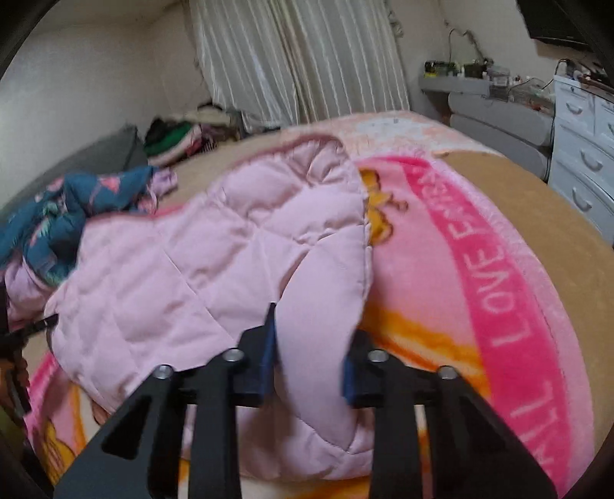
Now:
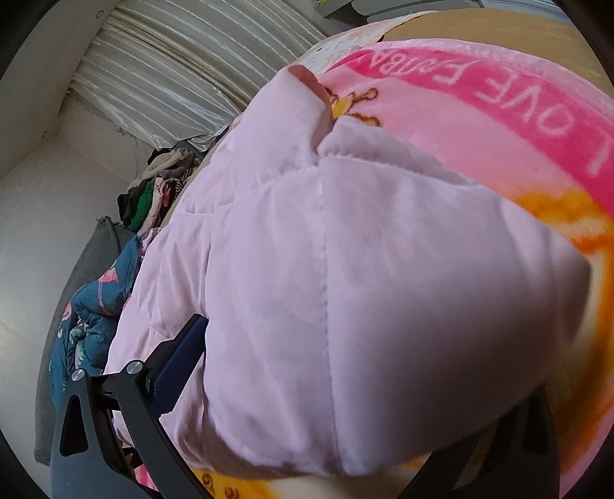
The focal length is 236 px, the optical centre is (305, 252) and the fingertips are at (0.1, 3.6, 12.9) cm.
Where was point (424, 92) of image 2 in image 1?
[435, 232]
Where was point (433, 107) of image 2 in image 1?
[432, 245]
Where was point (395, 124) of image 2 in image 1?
[400, 241]
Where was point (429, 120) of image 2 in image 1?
[423, 252]
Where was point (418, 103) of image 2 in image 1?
[426, 236]
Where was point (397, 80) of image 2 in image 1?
[426, 209]
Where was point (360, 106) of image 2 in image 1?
[389, 209]
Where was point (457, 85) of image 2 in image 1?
[458, 241]
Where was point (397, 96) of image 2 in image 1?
[417, 221]
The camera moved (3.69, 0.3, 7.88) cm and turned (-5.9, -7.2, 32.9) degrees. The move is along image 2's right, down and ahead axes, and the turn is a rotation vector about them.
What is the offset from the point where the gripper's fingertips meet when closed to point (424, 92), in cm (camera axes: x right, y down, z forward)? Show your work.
Match in image 1: (435, 232)
Lens distortion: too large to triangulate
Depth by eye: about 16.7 cm
Right of the camera: about 11.5 cm
Down from the camera: about -15.4 cm
Offset = (right, down, depth) - fingertips = (11.5, -15.4, 16.7) - (0.1, 3.6, 12.9) = (11.4, -19.0, 3.8) cm
Between the fingers? no
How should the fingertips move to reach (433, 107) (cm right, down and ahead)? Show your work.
Match in image 1: (432, 245)
Lens distortion: too large to triangulate
Depth by eye: about 15.4 cm
Right of the camera: about 11.1 cm
Down from the camera: about -12.6 cm
Offset = (right, down, depth) - fingertips = (11.1, -12.6, 15.4) - (0.1, 3.6, 12.9) = (11.0, -16.2, 2.5) cm
Between the fingers? no
